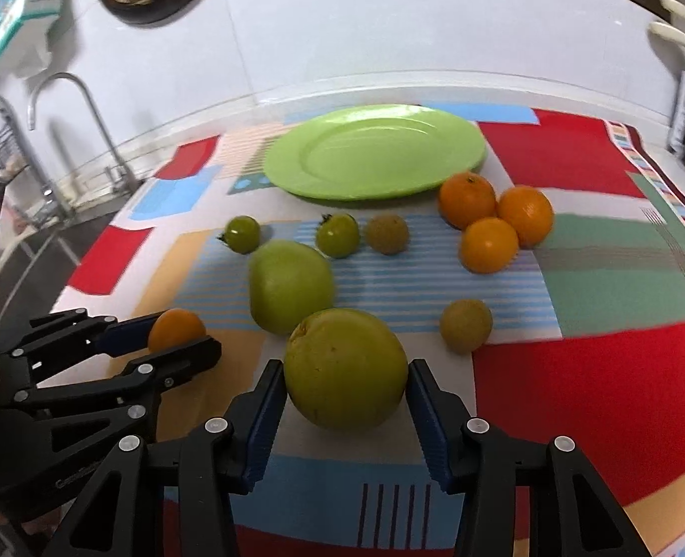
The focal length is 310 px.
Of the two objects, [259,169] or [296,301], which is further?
[259,169]

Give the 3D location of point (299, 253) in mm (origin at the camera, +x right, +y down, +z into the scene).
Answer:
(-21, -12, 146)

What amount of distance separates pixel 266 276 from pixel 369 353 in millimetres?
68

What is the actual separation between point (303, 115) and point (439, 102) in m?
0.186

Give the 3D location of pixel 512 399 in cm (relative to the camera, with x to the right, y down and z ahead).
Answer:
(8.0, 5.7, 12.1)

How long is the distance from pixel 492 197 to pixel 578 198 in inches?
4.52

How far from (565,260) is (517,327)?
2.82 inches

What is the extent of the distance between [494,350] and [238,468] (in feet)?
0.425

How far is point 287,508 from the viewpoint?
10.6cm

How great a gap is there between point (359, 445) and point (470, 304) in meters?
0.082

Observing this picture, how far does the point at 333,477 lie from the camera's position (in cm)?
11.4

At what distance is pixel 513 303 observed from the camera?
6.11 inches

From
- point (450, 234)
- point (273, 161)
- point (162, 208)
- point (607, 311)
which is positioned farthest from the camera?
point (162, 208)

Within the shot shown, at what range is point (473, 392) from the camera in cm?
12.9

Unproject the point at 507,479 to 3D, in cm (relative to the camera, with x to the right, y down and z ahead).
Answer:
(3.7, 4.5, 5.1)

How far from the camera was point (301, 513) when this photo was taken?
0.340 ft

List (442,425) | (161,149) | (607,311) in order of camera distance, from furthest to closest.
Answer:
1. (161,149)
2. (607,311)
3. (442,425)

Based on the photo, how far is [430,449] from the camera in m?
0.076

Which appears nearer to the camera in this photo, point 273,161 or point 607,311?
point 607,311

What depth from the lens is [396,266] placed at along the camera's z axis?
18.8 cm

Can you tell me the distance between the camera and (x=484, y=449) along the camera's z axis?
61 mm

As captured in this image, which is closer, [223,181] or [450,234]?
[450,234]

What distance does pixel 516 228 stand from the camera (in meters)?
0.165
